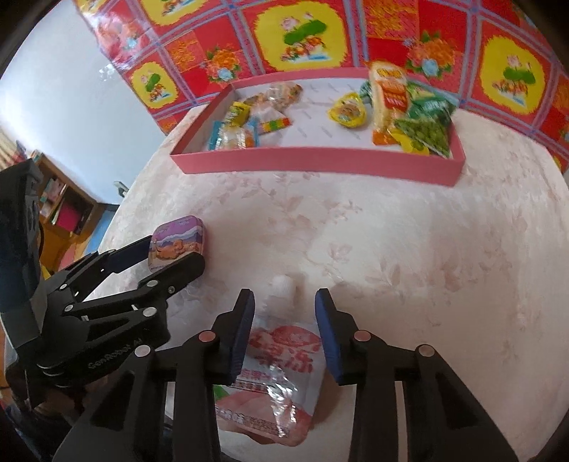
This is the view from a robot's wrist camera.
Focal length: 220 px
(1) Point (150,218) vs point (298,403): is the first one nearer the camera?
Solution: Nope
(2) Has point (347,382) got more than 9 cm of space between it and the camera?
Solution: Nope
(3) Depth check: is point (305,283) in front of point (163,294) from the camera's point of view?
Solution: Nope
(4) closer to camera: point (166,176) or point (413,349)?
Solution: Point (413,349)
